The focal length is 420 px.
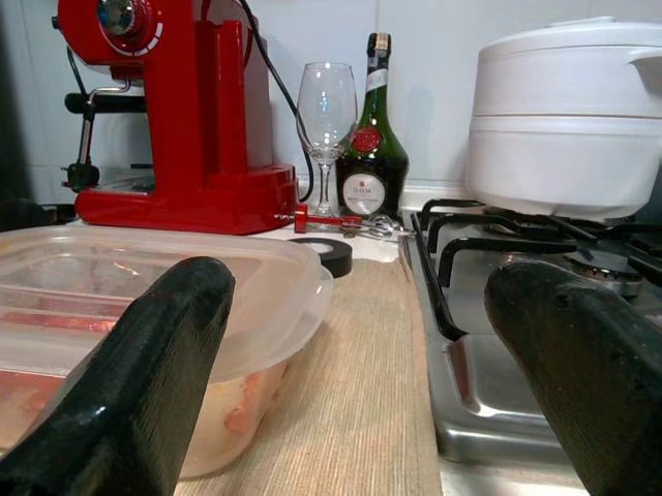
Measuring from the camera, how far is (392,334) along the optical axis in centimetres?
23.8

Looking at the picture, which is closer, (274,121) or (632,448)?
(632,448)

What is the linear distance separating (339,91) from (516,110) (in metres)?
0.203

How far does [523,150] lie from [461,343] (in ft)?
0.877

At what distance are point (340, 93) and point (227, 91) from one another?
13.3 centimetres

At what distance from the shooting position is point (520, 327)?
0.089 m

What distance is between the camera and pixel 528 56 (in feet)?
1.272

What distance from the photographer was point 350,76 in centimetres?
50.7

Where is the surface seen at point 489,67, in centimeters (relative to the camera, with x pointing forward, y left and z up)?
(42.6, -16.6, 18.2)

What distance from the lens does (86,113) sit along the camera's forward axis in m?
0.520

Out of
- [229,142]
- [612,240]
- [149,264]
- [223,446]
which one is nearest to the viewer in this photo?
[223,446]

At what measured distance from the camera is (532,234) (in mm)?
385

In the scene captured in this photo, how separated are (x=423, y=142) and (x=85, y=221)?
1.493 ft

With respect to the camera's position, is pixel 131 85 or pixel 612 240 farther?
pixel 131 85

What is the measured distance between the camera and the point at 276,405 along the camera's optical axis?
17.3cm

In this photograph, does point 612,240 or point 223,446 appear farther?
point 612,240

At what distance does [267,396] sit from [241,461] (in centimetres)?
2.5

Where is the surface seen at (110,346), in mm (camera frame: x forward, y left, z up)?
(63, 33, -15)

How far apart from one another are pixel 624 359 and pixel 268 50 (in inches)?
24.08

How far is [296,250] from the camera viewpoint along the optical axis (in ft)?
0.769

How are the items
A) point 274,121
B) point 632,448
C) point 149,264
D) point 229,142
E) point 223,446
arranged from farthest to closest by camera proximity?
point 274,121 → point 229,142 → point 149,264 → point 223,446 → point 632,448

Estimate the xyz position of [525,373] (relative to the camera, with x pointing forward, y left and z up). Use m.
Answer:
(0.091, -0.043, -0.028)

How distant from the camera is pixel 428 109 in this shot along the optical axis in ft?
1.891
